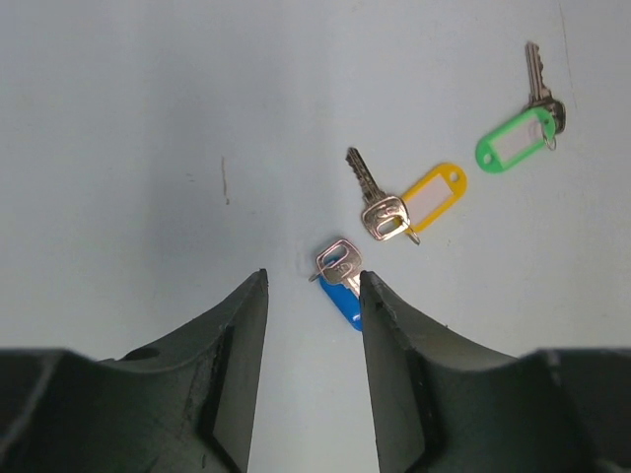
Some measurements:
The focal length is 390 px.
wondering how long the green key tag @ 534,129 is approx. 0.051 meters
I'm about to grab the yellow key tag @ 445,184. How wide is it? approx. 0.022 meters
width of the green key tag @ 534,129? approx. 0.023 meters
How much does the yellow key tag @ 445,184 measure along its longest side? approx. 0.040 meters
